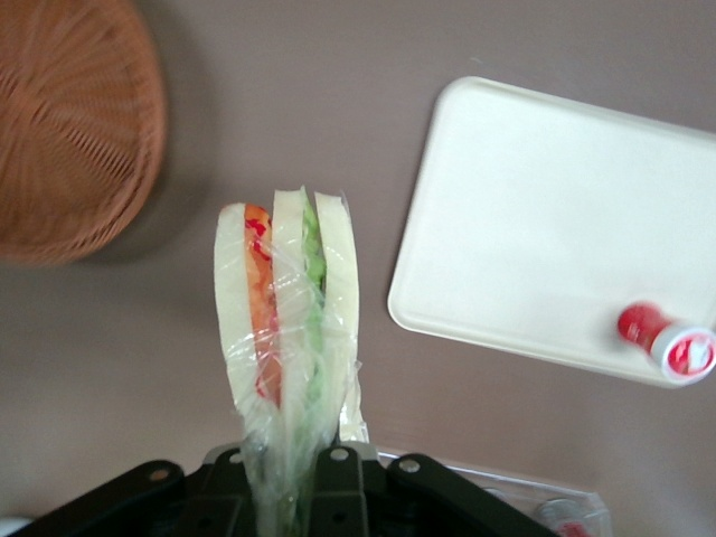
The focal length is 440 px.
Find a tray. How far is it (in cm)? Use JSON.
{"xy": [537, 214], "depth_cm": 45.6}
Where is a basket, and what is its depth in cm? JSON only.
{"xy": [67, 124], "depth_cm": 41.9}
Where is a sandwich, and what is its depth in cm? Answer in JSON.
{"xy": [289, 324], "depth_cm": 13.8}
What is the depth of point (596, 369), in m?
0.51
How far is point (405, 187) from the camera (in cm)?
45.0
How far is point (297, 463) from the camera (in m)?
0.12
